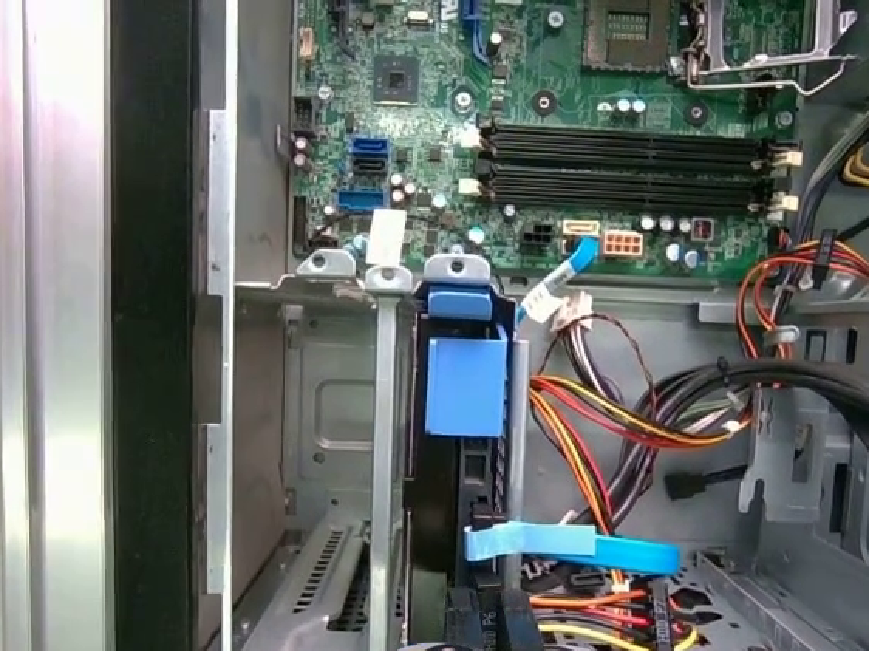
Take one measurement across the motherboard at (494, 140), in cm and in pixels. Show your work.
Real size ~ 24.3 cm
Edge pixels: (293, 140), (792, 140)
Apparent size = 792 - 293 = 499 px
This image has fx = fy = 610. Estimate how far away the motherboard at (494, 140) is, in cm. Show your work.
Depth = focal length * real size / apparent size = 610 * 24.3 / 499 = 29.7 cm
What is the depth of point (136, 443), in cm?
14.7
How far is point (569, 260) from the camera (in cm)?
25.3
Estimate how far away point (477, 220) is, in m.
0.298
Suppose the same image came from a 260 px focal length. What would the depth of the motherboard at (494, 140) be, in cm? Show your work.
Depth = focal length * real size / apparent size = 260 * 24.3 / 499 = 12.7 cm
